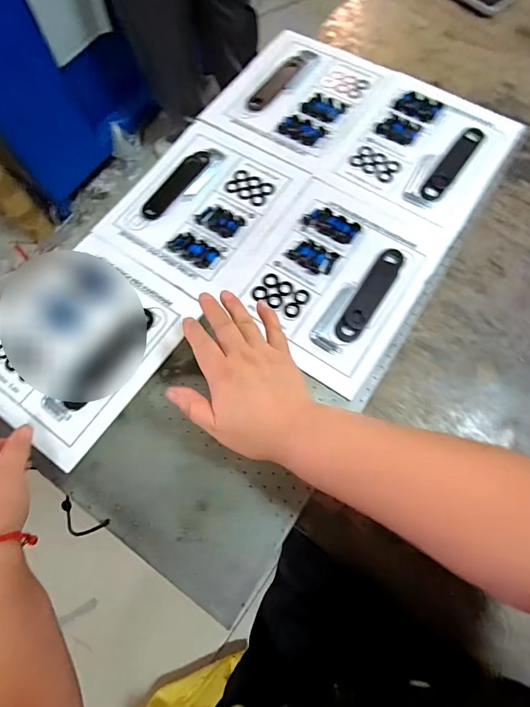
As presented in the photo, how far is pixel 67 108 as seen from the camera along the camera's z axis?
3.920ft

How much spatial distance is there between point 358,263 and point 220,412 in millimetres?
255

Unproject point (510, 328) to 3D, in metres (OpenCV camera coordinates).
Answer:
(0.277, -0.028, 0.429)

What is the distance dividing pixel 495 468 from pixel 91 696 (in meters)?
1.098

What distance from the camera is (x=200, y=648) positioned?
95.2cm

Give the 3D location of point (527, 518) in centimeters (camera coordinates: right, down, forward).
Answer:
(15.3, 9.6, 22.1)

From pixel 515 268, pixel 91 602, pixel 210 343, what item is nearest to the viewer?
pixel 210 343

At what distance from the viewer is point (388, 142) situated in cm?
50.7

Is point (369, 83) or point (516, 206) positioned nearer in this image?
point (516, 206)

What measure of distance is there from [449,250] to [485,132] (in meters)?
0.189

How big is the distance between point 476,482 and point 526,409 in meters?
0.203

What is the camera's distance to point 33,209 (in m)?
1.281

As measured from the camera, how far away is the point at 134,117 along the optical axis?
1.353 metres

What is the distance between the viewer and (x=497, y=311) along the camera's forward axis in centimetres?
43.6

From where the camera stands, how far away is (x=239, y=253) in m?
0.460

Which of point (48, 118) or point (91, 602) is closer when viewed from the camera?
point (91, 602)

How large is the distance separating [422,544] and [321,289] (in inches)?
10.93

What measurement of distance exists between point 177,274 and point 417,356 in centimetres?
29.3

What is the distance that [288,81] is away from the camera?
55.0 cm

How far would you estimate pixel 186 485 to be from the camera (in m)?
0.378

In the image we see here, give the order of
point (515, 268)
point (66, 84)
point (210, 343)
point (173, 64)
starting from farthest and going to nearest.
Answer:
point (173, 64) → point (66, 84) → point (515, 268) → point (210, 343)

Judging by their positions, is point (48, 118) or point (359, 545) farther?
point (48, 118)

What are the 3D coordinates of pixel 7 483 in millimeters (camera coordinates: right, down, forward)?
(-229, 115, 338)
